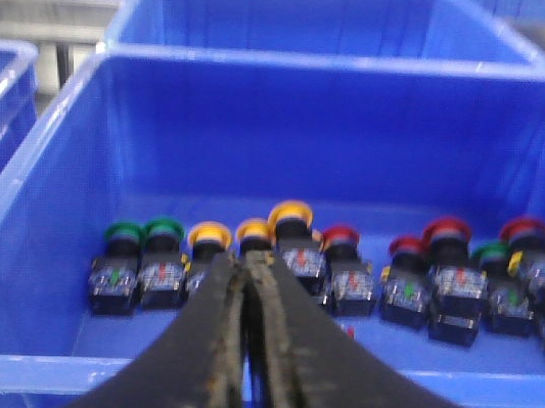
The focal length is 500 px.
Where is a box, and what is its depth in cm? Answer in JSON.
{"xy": [423, 23], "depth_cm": 73.4}
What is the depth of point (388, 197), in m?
0.526
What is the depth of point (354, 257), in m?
0.442
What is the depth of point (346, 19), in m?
0.733
